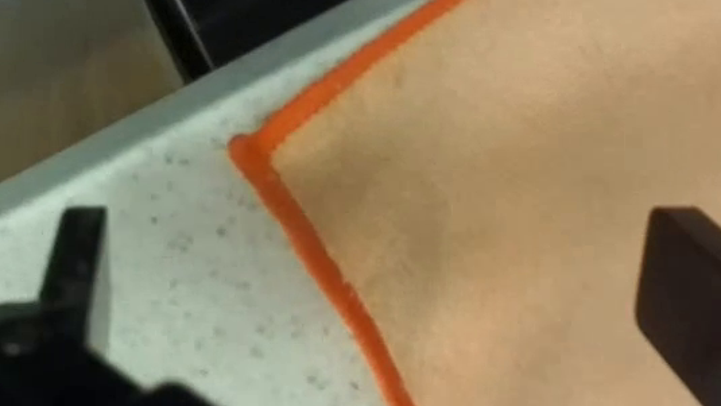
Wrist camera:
Which would the camera see as farther away: the spot at [39, 329] or the spot at [483, 185]?
A. the spot at [39, 329] B. the spot at [483, 185]
B
Is the spot at [701, 247] more distant from the camera than 8 cm?
A. No B. Yes
B
Report the point-to-point distance between the spot at [483, 185] and the spot at [449, 41].
A. 6.7 cm B. 3.2 cm C. 1.6 cm
B
